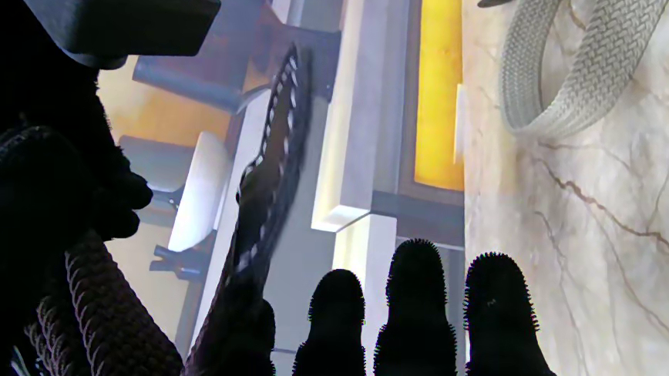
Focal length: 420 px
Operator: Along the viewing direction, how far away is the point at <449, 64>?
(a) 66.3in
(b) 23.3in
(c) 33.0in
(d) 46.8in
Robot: b
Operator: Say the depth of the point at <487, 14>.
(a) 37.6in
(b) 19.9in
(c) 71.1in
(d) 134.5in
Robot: b
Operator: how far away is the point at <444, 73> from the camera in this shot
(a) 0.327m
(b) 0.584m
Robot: b
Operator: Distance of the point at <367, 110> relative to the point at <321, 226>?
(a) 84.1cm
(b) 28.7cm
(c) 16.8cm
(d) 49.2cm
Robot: c
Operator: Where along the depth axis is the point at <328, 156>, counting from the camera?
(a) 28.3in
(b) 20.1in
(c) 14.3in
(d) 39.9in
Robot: b
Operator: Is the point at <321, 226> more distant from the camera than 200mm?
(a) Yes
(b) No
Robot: a
